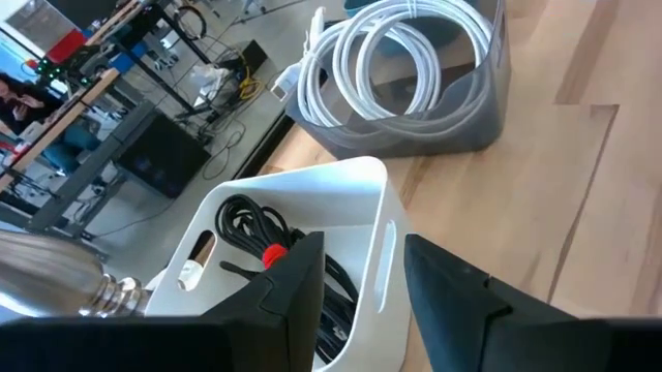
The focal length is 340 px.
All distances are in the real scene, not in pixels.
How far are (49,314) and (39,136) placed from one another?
2671mm

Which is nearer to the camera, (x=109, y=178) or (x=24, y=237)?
(x=24, y=237)

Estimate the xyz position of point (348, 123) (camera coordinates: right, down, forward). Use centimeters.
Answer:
(1.3, -6.0, 30.8)

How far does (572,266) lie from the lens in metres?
0.202

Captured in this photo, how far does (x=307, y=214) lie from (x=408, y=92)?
0.179 meters

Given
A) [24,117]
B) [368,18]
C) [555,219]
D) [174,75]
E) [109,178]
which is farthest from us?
[174,75]

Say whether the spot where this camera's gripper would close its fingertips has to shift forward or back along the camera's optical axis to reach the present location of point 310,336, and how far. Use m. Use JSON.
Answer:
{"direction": "back", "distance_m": 0.025}

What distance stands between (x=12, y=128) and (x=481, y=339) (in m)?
3.296

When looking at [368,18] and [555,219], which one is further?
[368,18]

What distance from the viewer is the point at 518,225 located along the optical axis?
0.232 metres

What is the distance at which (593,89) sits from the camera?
26.1 cm

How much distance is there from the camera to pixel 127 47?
276.9 centimetres

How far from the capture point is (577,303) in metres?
0.190

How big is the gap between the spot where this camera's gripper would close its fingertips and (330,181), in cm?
15.6

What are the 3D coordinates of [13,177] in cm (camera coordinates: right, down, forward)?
(-205.1, -7.5, 212.4)

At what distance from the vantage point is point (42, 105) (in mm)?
2496

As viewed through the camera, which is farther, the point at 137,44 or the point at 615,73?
the point at 137,44

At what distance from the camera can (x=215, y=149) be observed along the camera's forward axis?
2721 mm

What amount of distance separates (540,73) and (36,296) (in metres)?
0.448

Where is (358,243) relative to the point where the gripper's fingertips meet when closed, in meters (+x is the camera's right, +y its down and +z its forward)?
(0.011, 0.028, 0.183)

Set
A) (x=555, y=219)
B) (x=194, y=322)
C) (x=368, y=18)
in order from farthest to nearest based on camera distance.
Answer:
1. (x=368, y=18)
2. (x=555, y=219)
3. (x=194, y=322)

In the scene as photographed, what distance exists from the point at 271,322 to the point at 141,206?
10.593 feet

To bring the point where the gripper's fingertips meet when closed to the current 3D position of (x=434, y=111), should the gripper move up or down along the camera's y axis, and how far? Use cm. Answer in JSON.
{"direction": "up", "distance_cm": 8.1}

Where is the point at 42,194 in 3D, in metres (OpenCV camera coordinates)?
(-2.218, 0.044, 2.523)

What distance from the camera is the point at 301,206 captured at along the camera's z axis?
307 millimetres

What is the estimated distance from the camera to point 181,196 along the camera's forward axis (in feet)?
8.392

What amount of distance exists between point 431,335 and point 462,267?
2.0 cm
